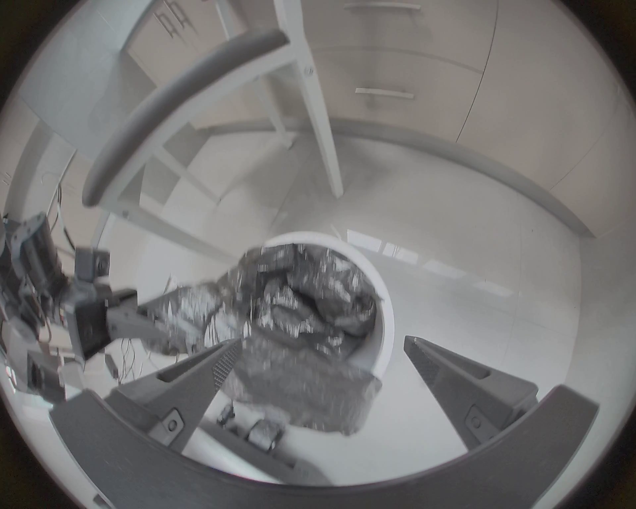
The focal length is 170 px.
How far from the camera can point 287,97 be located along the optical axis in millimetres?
446

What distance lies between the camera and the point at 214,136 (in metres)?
0.836

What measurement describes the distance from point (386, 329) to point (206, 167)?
1.021 m

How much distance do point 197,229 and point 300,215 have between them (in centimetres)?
46.4

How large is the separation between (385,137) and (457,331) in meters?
0.659

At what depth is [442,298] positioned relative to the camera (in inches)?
14.59

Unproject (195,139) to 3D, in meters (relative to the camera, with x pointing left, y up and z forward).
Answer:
(0.722, 0.686, 0.768)

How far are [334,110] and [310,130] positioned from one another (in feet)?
0.719

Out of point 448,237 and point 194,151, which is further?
point 194,151

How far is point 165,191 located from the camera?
73.2 centimetres

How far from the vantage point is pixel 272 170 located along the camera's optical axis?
0.612 meters

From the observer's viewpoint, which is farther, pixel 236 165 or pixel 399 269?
pixel 236 165

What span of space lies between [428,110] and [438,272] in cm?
43.0

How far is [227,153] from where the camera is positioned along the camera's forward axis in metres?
0.729

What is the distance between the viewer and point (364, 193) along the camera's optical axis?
0.498 meters

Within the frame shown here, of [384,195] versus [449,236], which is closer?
[449,236]

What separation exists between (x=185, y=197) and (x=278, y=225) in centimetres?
61.6

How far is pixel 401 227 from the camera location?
444 millimetres

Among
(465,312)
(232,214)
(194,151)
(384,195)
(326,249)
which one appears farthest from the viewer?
(194,151)

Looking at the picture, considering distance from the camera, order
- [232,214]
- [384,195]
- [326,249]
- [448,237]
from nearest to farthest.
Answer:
[326,249]
[448,237]
[384,195]
[232,214]

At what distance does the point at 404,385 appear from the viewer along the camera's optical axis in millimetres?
331

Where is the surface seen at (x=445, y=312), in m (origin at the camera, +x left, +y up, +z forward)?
(-0.325, -0.146, 0.359)

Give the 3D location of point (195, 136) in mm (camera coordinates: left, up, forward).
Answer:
(720, 698, 754)
